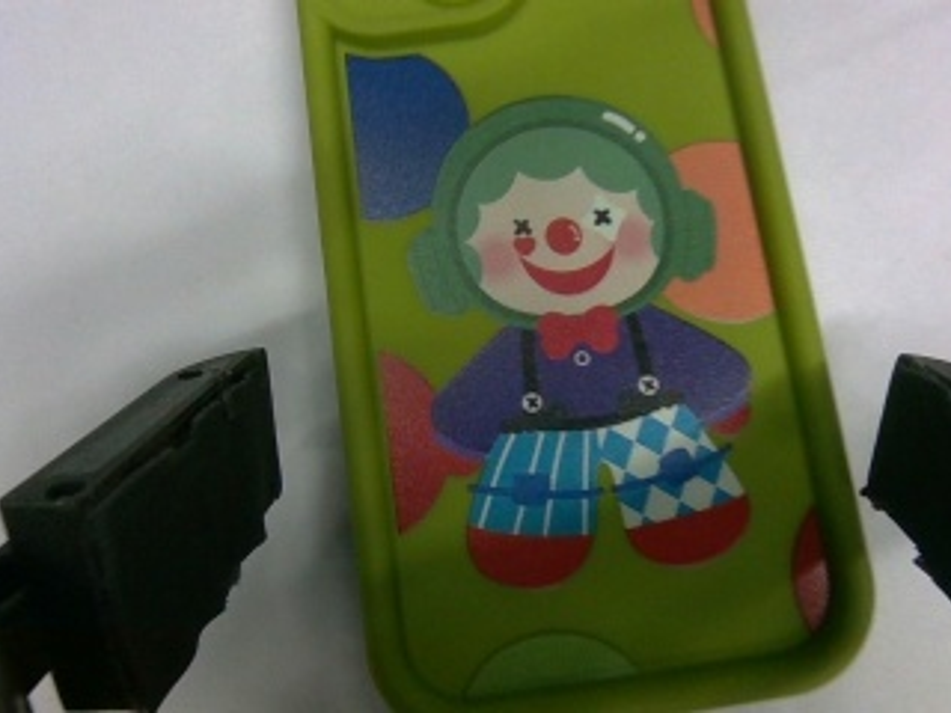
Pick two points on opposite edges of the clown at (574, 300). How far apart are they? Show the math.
True size ≈ 6.6 cm
Edge pixels: (543, 98), (606, 500)
Size in pixels = √((606 − 543)² + (500 − 98)²) = 407 px
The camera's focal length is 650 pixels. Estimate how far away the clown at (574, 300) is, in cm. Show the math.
Distance from the camera = focal length × true size ÷ size in pixels = 650 × 6.6 ÷ 407 = 10.5 cm
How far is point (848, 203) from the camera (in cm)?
11.6
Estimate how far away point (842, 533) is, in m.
0.10
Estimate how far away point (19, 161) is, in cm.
11.7
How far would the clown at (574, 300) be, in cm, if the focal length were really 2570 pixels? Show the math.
Distance from the camera = focal length × true size ÷ size in pixels = 2570 × 6.6 ÷ 407 = 41.7 cm
